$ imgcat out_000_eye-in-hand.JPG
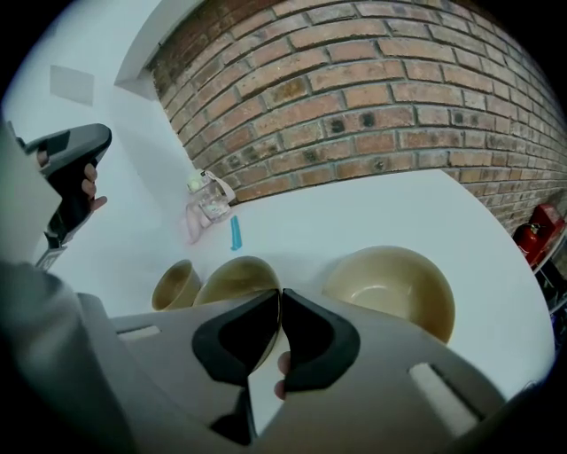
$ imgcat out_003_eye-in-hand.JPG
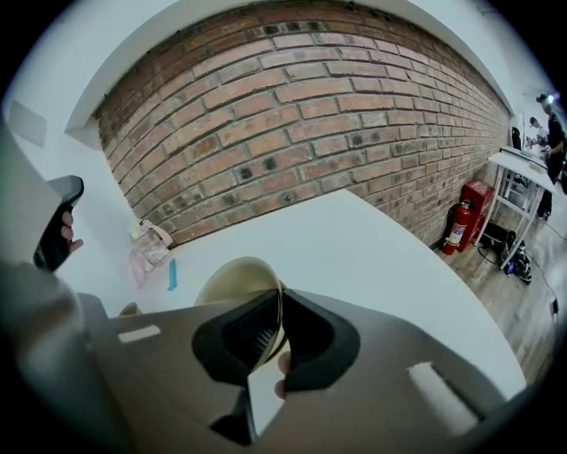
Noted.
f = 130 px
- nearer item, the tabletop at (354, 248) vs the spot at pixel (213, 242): the tabletop at (354, 248)
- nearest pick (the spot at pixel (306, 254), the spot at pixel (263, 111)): the spot at pixel (306, 254)
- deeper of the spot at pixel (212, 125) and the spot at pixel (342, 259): the spot at pixel (212, 125)
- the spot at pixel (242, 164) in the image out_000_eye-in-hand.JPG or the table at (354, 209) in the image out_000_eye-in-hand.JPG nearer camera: the table at (354, 209) in the image out_000_eye-in-hand.JPG
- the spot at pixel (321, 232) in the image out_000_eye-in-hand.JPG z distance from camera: 0.239m
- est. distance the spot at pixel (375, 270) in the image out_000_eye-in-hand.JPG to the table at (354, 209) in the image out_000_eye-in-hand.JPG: 0.158m
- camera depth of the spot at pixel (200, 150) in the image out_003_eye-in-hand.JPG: 0.325m
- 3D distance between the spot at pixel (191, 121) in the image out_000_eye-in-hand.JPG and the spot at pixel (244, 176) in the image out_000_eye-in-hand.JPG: 0.267m
